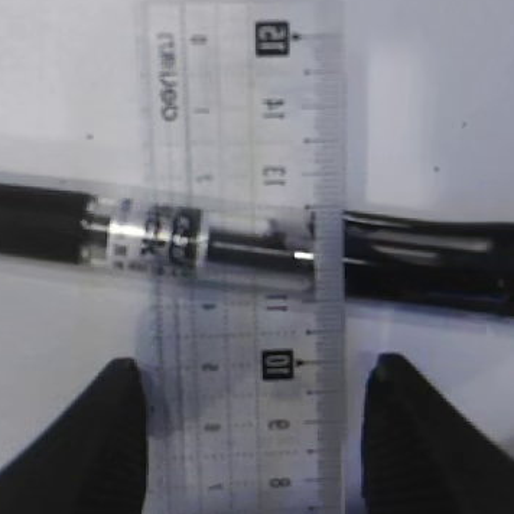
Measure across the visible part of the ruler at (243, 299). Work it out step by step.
Real span ≈ 3.1 cm
Opposite edges: (155, 300), (342, 299)
Apparent span = √((342 - 155)² + (300 - 299)²) = 187 px
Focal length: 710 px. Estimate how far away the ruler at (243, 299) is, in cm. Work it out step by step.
Depth = focal length · real span / apparent span = 710 · 3.1 / 187 = 11.8 cm
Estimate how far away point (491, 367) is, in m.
0.13
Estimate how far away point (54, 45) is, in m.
0.11
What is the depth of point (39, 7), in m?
0.11
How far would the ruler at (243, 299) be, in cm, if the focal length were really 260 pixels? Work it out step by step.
Depth = focal length · real span / apparent span = 260 · 3.1 / 187 = 4.3 cm
